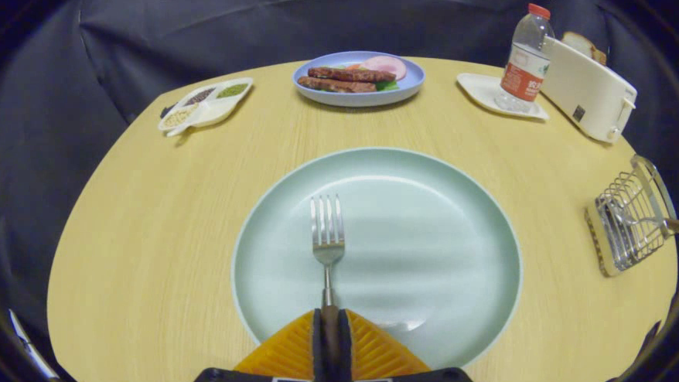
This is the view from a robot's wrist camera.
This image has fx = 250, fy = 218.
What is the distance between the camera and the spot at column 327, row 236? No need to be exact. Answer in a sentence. The camera sees the spot at column 327, row 236 at a depth of 19 cm.
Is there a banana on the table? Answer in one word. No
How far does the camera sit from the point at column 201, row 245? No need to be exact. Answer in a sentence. The depth of the point at column 201, row 245 is 20 cm.
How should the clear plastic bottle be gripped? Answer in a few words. Gently around its middle, kept upright
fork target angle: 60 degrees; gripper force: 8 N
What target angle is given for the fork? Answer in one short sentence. The target angle for the fork is 60 degrees.
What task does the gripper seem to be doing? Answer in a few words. Handling a fork over a plate
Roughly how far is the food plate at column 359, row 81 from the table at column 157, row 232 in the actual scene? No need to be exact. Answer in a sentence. As the crow flies, the food plate at column 359, row 81 to the table at column 157, row 232 is 34 cm.
